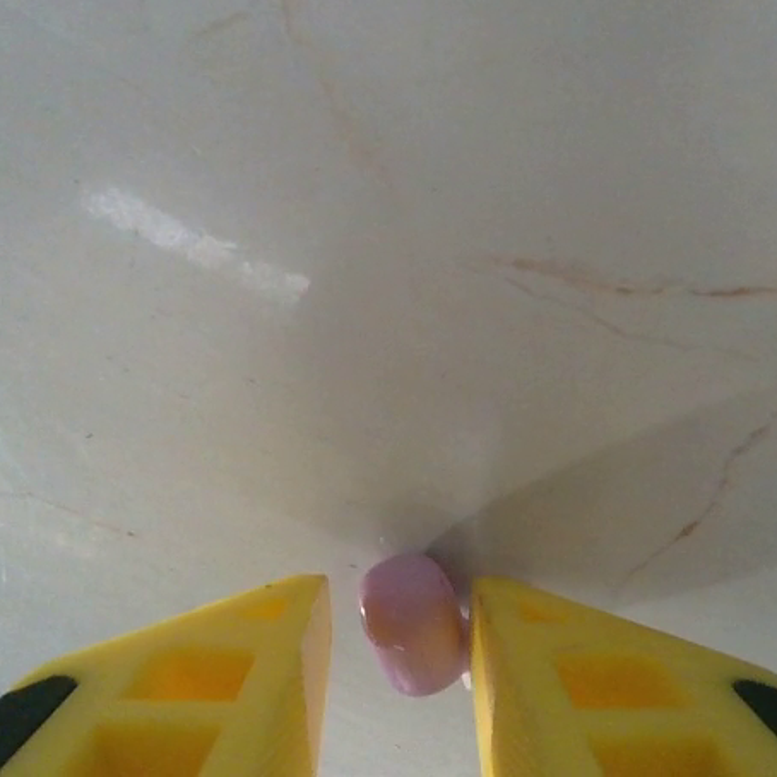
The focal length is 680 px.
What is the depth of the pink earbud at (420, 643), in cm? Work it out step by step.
True span ≈ 1.9 cm
Edges: (402, 555), (430, 693)
Span in the image = √((430 - 402)² + (693 - 555)²) = 141 px
Distance from the camera = focal length · true span / span in the image = 680 · 1.9 / 141 = 9.2 cm
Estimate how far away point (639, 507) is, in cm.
8.9
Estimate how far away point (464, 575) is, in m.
0.10
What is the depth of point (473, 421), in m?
0.09
